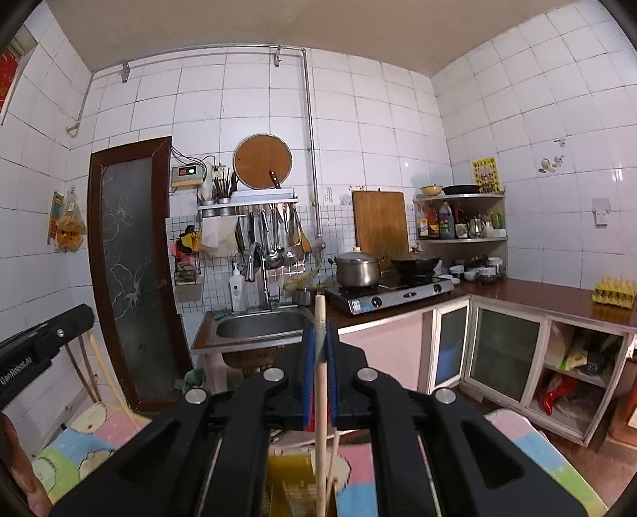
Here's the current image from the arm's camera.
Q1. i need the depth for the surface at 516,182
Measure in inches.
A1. Somewhere near 54.5 in.

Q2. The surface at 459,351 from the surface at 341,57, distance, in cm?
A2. About 240.7 cm apart.

